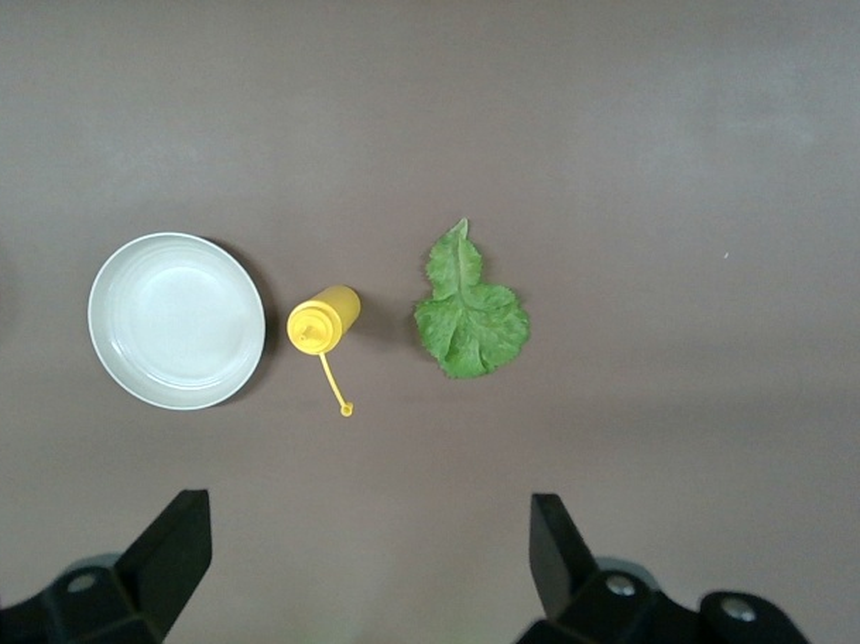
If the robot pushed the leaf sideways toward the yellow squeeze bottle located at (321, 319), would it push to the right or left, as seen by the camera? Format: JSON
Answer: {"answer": "left"}
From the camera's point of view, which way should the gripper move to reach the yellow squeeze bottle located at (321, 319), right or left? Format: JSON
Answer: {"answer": "left"}
